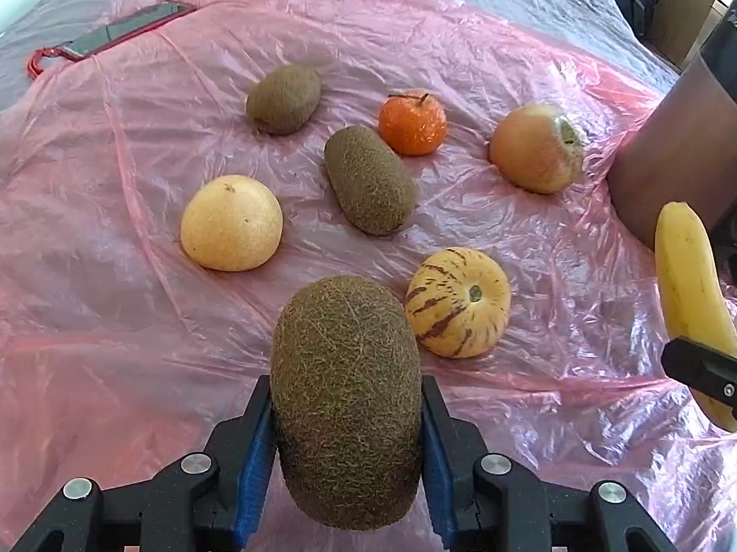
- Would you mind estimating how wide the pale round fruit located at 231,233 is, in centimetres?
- I'd put it at 5.2 centimetres.
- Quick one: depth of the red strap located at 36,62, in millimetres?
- Looks like 298 millimetres.
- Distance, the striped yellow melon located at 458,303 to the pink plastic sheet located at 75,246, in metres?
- I get 0.201 metres.
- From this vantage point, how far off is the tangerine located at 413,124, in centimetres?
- I'd estimate 25.1 centimetres.
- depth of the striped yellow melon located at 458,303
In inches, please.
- Looks like 7.0 inches.
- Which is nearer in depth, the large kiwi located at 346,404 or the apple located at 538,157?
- The closer one is the large kiwi.
